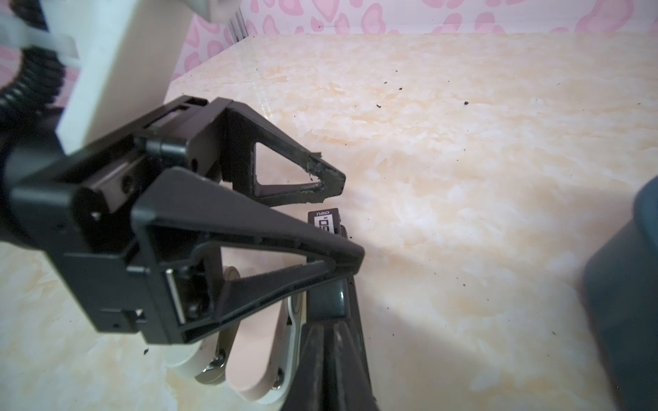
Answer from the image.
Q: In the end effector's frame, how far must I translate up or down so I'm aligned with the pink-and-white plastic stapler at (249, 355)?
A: 2.8 cm down.
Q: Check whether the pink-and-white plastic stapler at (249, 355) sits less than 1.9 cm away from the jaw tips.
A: No.
